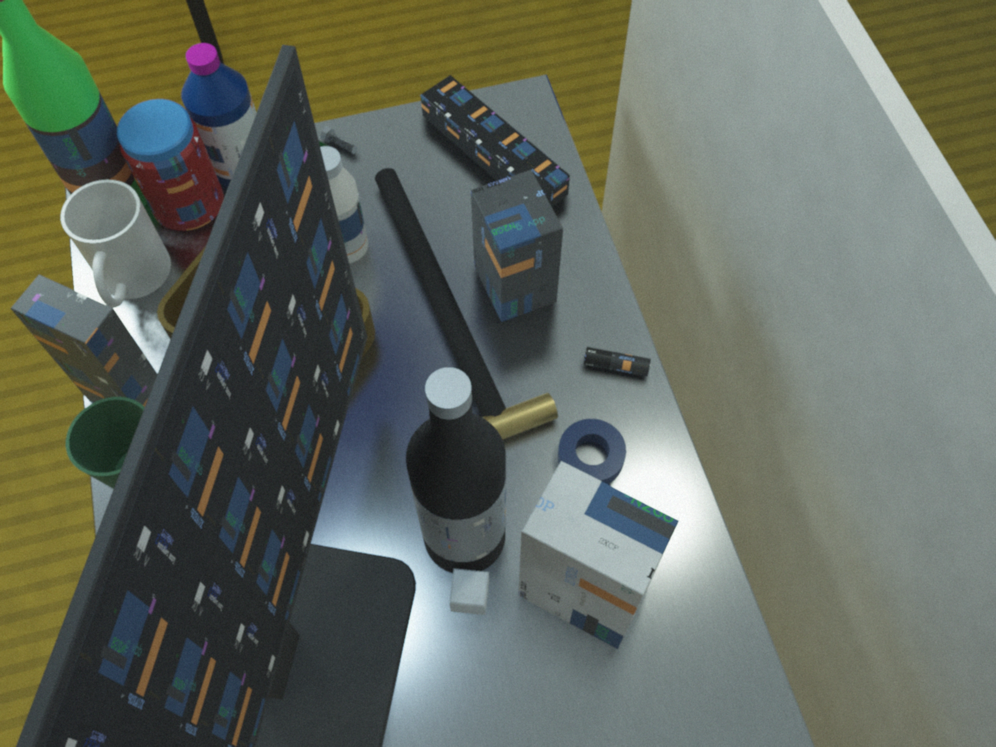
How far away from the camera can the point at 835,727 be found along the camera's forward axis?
1.048 meters

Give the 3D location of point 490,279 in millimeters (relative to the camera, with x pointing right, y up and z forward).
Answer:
(-8, 95, 992)

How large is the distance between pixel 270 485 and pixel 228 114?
488 millimetres

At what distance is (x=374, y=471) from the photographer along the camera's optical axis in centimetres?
93.9

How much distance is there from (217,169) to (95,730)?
2.424 feet

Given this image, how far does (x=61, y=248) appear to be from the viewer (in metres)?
2.061

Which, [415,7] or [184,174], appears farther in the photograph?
[415,7]

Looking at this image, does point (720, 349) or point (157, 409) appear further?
point (720, 349)

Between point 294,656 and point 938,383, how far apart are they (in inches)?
22.16

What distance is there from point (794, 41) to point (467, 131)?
40.8cm

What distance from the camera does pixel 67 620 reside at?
1.408 feet

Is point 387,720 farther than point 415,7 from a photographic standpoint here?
No

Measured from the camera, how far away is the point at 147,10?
238.5 cm

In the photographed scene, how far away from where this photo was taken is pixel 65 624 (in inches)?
16.86

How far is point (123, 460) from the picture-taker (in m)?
0.942

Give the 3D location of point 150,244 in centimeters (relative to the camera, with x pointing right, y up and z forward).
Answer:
(-35.1, 13.0, 99.3)

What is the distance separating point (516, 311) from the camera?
100.9cm

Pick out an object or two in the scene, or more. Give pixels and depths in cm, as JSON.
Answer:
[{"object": "block", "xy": [469, 592], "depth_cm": 85.3}, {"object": "jar", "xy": [170, 164], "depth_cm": 97.5}]
